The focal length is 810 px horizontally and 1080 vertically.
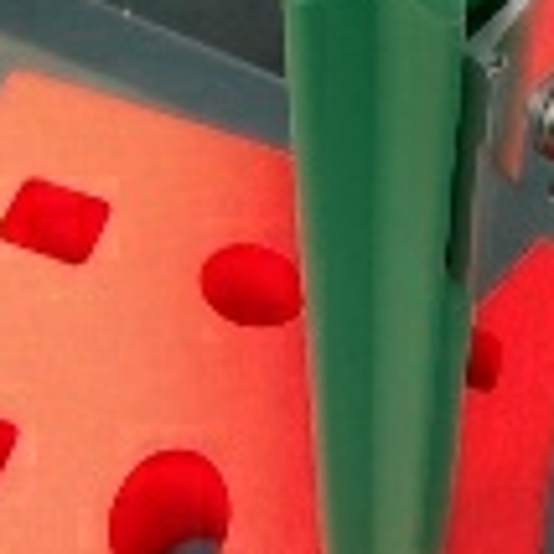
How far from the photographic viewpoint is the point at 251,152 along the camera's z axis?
31.3 cm

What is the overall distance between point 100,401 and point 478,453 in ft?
0.396

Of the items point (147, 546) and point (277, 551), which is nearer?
point (277, 551)

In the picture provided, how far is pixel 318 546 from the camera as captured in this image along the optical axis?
237 mm

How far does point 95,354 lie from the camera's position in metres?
0.274

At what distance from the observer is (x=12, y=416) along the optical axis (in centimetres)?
26.5

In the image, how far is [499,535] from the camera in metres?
0.235

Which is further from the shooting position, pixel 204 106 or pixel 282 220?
pixel 204 106

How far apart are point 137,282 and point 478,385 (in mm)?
121

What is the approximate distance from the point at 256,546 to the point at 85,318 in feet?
0.284

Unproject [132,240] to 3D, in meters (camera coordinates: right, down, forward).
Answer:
(-0.050, -0.009, 0.296)

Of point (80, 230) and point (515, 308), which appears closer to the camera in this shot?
point (515, 308)

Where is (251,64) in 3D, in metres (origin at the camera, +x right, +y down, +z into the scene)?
(-0.011, -0.079, 0.413)

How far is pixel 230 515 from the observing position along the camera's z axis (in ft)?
0.836

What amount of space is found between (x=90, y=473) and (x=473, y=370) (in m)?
0.128

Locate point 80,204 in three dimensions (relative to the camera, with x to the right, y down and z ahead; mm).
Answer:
(-71, -19, 312)

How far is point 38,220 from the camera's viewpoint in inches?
12.62

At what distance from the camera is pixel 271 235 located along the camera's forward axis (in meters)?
0.294

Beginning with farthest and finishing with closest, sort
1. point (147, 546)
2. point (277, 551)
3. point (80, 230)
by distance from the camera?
point (80, 230), point (147, 546), point (277, 551)

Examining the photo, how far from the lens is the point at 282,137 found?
38.9 centimetres

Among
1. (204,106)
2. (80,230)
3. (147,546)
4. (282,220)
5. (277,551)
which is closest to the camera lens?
(277,551)

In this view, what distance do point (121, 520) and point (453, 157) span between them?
16.7 cm
